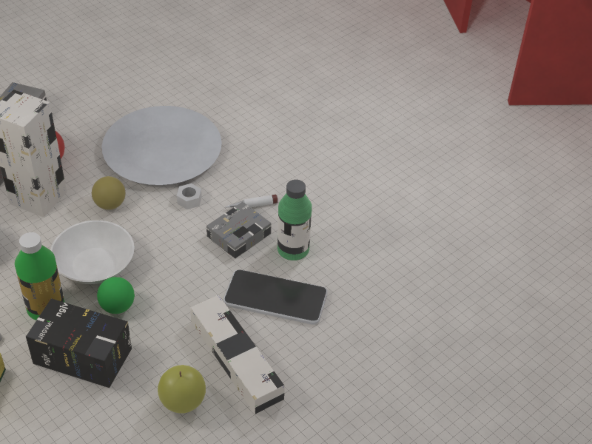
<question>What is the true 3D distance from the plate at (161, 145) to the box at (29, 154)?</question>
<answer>0.29 metres</answer>
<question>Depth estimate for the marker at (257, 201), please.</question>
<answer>1.68 metres</answer>
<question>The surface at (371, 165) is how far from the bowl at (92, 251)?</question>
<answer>0.52 metres</answer>
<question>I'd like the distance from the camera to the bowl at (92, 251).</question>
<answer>1.60 metres</answer>
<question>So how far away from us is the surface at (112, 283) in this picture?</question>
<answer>1.49 metres</answer>
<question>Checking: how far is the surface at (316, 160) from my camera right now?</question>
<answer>1.78 metres</answer>
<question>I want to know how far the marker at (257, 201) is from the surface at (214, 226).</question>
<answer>0.10 metres</answer>
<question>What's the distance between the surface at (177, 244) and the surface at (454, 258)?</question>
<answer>0.46 metres</answer>
